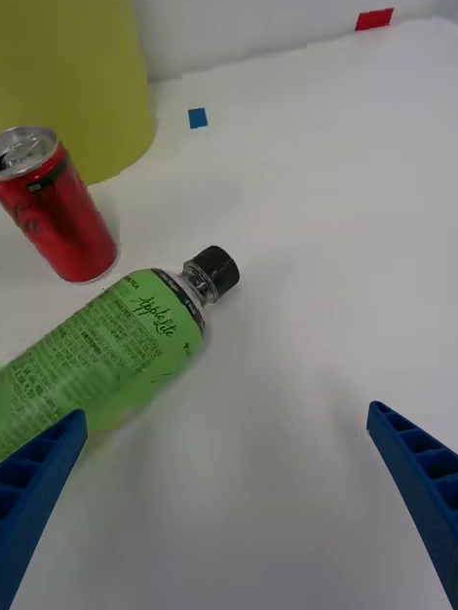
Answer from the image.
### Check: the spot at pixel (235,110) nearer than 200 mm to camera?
No

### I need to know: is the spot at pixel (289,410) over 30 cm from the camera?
No

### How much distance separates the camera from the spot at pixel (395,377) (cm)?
Roughly 22.8 cm

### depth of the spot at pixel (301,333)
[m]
Roughly 0.252 m

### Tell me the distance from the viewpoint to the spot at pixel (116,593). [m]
Roughly 0.186 m

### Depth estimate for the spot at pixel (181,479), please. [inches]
Roughly 8.3 in

